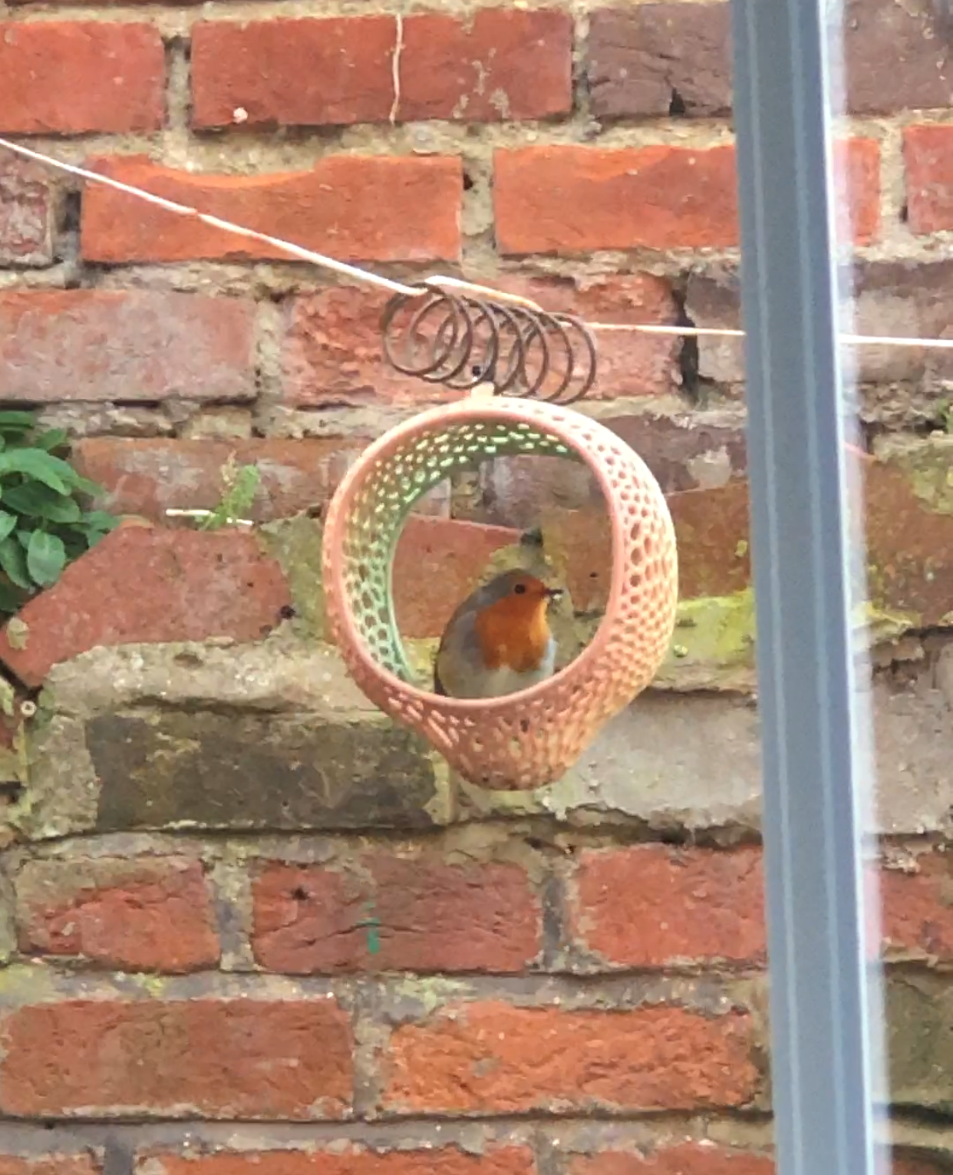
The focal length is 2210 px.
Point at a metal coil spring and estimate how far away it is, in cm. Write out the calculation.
Position in the image: (489, 345)
Opposite edges: (380, 325), (595, 367)
Size in pixels = sqrt((595 - 380)^2 + (367 - 325)^2) = 219 px
Actual size: about 12.1 cm
Depth = focal length * actual size / size in pixels = 2210 * 12.1 / 219 = 122.1 cm
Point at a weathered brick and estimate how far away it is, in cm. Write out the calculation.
Position in the image: (364, 373)
Opposite edges: (283, 355), (674, 320)
Size in pixels = sqrt((674 - 283)^2 + (355 - 320)^2) = 393 px
Actual size: about 23.1 cm
Depth = focal length * actual size / size in pixels = 2210 * 23.1 / 393 = 129.9 cm
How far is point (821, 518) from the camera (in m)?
0.85
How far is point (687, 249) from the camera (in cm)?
128.7
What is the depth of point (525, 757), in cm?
100.0
